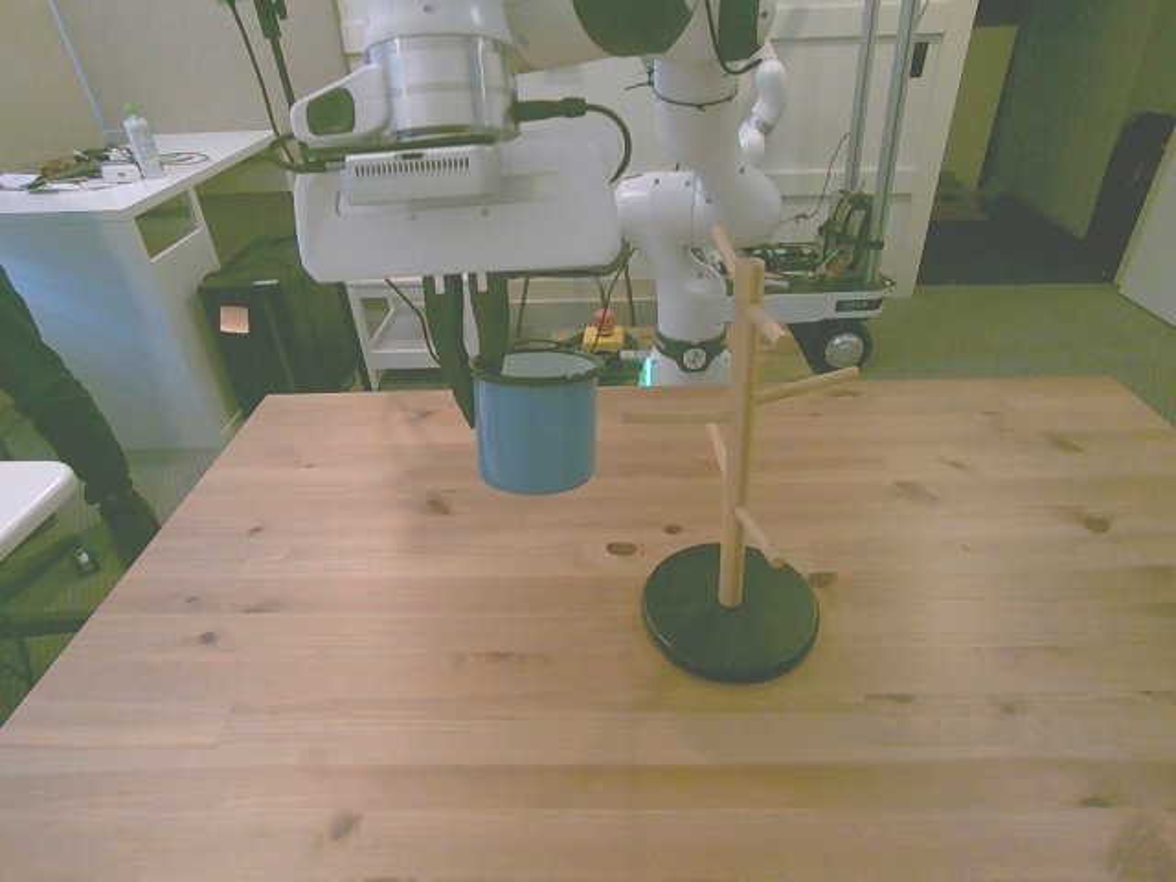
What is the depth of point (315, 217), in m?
0.43
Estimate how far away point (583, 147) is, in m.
0.40
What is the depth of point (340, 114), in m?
0.40
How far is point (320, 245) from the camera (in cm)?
44.0
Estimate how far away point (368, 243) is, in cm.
43.6
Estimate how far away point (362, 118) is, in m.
0.40
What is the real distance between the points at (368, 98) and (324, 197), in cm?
6.8
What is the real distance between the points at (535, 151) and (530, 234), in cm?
4.6
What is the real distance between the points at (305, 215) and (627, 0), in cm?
22.8
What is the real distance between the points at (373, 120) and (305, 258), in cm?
9.9
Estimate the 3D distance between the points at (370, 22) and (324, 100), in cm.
4.9
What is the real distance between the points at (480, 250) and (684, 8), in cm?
18.9
